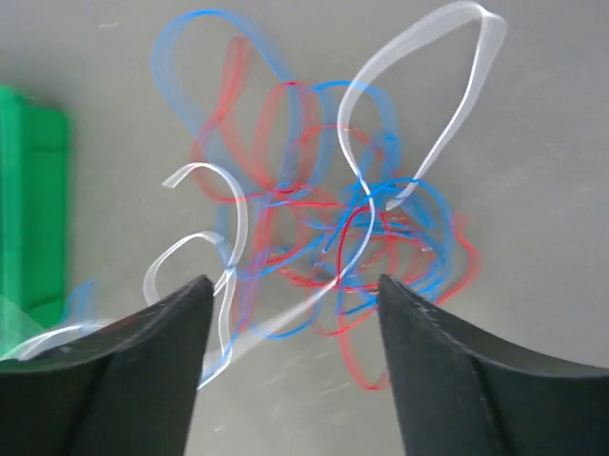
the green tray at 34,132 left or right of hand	left
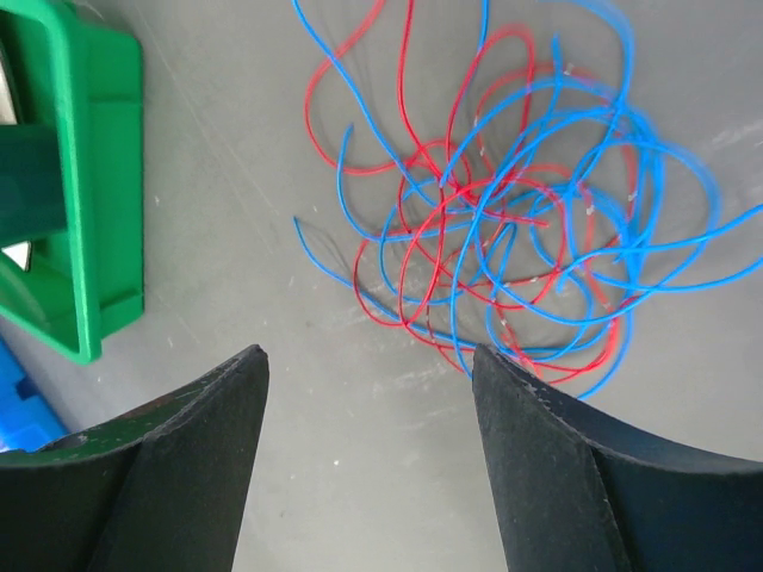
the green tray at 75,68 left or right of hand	left
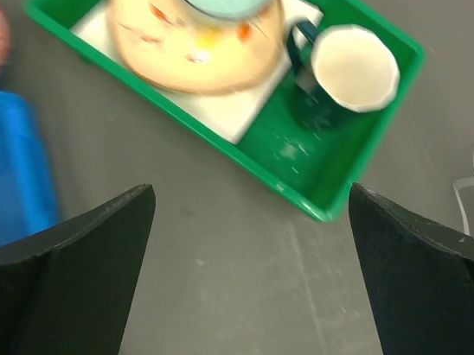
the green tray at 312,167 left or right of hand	right
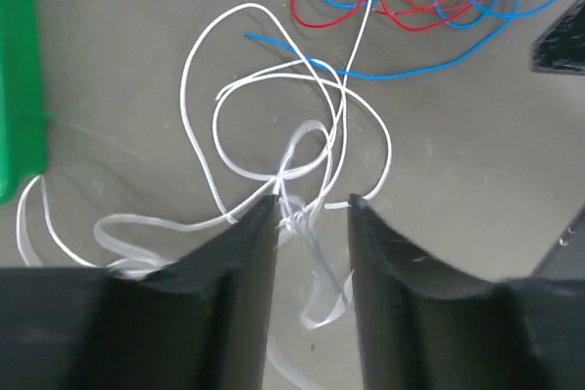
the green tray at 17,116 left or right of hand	left
